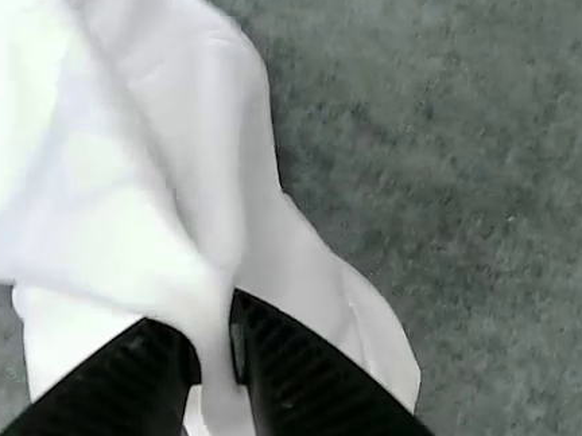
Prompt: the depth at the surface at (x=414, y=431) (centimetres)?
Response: 8.9

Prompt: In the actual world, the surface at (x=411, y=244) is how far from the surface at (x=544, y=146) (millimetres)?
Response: 83

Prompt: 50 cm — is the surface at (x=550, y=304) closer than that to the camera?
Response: Yes

